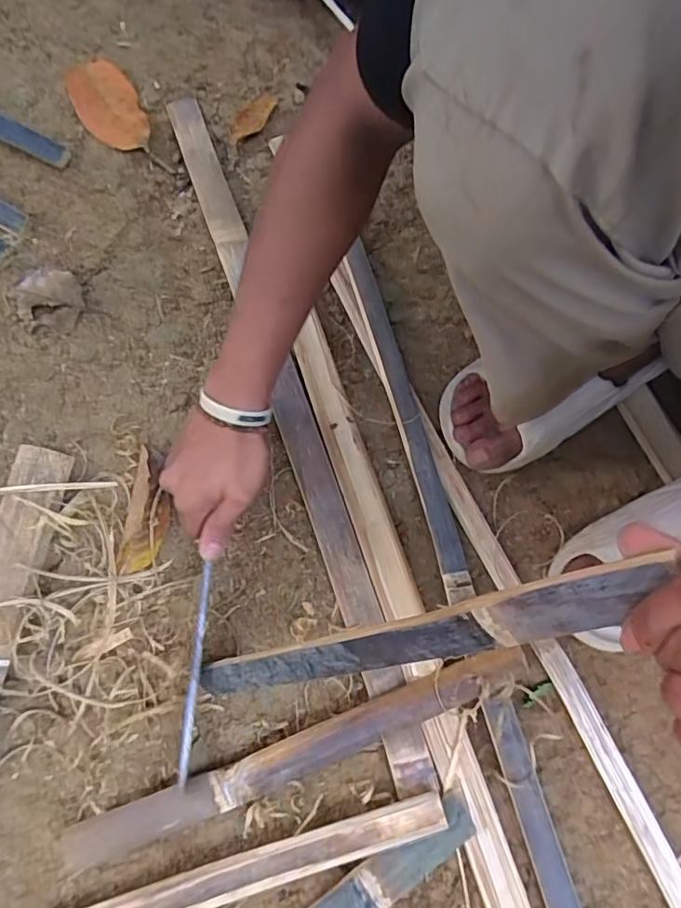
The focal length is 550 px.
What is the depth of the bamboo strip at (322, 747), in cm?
45.5
